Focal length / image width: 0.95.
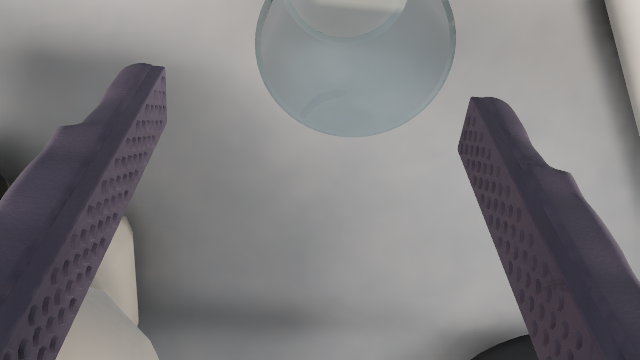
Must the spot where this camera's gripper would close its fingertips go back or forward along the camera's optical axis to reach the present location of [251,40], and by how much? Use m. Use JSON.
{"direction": "forward", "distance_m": 0.126}

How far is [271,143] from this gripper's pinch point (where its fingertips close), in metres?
0.158

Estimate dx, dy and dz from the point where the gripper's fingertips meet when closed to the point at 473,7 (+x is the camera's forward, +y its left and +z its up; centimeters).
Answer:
(11.7, -7.2, 6.1)

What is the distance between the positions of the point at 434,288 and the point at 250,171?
0.137 metres

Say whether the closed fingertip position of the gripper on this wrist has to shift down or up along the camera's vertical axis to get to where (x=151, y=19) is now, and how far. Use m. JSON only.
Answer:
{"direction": "up", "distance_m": 0.056}

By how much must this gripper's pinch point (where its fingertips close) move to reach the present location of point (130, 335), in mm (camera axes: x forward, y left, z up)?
(47, 65, -74)

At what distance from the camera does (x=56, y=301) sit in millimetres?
95

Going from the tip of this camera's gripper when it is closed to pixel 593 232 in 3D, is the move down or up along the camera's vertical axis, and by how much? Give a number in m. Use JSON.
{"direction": "down", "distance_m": 0.029}

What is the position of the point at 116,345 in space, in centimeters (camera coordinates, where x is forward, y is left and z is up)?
(20.4, 6.8, -5.5)

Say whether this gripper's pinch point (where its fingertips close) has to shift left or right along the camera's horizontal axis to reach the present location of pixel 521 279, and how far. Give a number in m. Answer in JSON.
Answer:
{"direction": "right", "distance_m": 0.040}

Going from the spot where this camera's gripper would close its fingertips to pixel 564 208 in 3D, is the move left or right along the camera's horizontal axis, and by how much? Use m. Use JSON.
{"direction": "right", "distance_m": 0.048}

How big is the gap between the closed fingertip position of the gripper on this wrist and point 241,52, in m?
0.141

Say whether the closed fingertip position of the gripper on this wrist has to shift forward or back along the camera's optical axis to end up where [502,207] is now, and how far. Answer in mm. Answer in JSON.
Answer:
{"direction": "back", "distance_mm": 35}

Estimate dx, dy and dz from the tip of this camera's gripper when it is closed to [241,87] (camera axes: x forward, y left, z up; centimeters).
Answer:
(13.9, 3.8, 2.7)

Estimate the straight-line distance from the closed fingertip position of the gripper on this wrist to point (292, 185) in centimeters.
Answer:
17.2

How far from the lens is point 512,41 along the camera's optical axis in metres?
0.293

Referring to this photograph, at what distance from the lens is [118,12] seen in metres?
0.286

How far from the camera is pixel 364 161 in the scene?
12.94 inches

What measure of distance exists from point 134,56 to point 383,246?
0.173 meters

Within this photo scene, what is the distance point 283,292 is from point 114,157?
0.883ft
